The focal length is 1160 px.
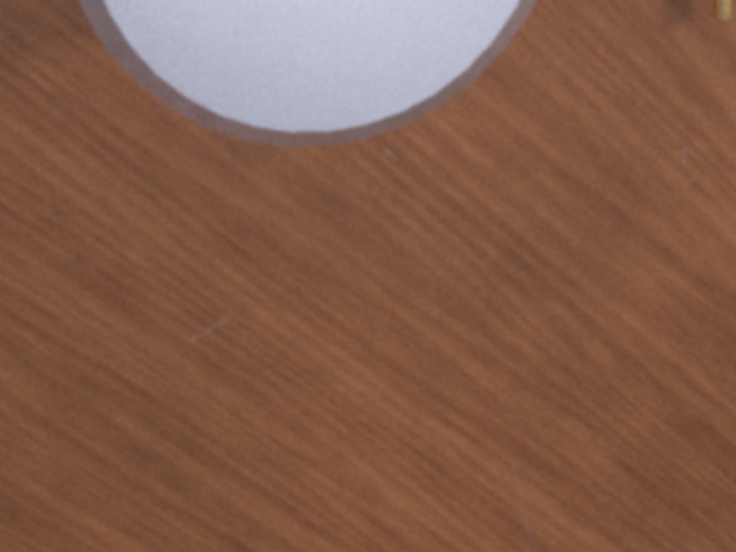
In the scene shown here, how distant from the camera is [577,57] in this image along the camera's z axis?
29.7 centimetres

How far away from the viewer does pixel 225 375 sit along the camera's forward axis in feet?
1.064

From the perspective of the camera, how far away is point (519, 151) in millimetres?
307

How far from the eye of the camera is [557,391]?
34.5 cm

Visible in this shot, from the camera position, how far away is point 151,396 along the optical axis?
0.323 m

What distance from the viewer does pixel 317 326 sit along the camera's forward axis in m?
0.322

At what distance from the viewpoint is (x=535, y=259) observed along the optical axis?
323 millimetres

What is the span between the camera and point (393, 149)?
0.986 feet
